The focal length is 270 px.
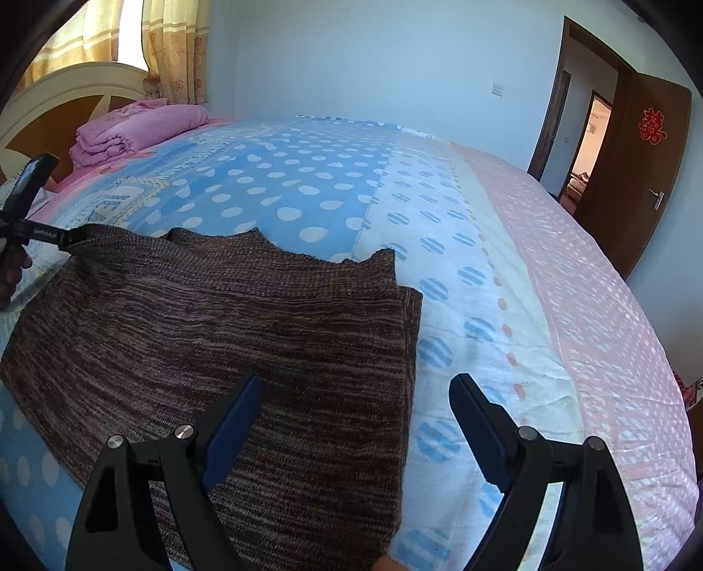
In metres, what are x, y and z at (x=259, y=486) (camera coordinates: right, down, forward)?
(-0.050, 0.096, 0.111)

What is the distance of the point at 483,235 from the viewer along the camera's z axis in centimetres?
34.3

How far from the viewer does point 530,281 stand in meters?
0.283

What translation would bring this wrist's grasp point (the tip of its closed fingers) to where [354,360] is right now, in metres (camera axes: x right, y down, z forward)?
(-0.001, 0.000, 0.038)

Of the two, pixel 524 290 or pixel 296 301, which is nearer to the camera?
pixel 296 301

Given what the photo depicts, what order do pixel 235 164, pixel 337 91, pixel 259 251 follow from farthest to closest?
pixel 337 91 → pixel 235 164 → pixel 259 251

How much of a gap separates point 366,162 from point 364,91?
5.271 ft

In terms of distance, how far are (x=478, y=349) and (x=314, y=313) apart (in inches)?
5.31

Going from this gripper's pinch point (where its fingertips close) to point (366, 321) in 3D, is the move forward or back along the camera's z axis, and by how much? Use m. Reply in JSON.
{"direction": "forward", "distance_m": 0.058}

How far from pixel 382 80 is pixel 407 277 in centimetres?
196.7

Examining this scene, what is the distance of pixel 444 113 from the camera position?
4.999ft

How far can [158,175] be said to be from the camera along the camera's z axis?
40.6 centimetres

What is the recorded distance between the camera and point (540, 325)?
9.10 inches

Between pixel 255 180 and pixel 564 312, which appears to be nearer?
pixel 564 312

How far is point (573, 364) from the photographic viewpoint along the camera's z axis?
0.197m

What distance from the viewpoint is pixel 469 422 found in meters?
0.087

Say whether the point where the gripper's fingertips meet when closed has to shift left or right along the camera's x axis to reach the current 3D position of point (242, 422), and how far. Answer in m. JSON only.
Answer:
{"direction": "left", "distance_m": 0.041}

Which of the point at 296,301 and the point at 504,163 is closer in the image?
the point at 296,301

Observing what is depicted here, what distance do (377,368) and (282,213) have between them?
23.7 centimetres

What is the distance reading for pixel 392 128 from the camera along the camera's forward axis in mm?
952

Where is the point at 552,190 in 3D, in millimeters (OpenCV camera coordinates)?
(2891, -1632, 2909)

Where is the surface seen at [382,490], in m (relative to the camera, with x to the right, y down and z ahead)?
(0.014, 0.093, 0.110)

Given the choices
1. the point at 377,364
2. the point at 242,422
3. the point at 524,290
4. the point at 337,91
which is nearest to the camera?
the point at 242,422

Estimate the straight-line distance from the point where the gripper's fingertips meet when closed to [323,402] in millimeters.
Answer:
35

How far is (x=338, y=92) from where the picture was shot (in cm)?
154.9

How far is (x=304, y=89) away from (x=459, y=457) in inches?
89.00

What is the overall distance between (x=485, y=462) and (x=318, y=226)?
0.278 m
